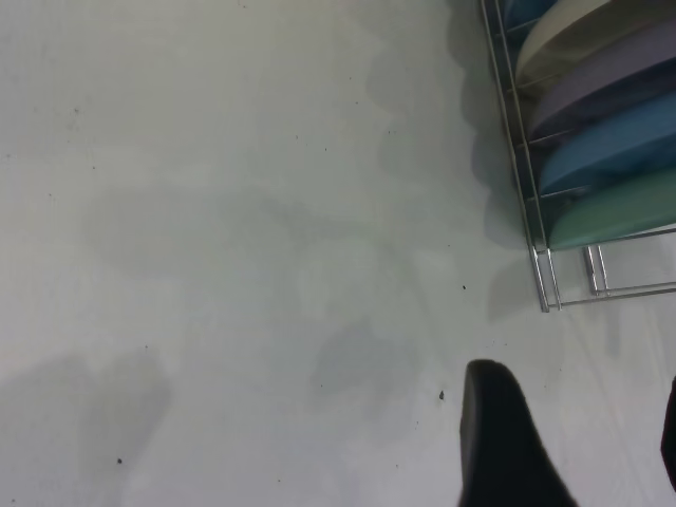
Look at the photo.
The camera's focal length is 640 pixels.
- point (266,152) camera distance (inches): 11
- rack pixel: (539,265)
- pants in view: No.
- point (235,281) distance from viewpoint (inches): 10
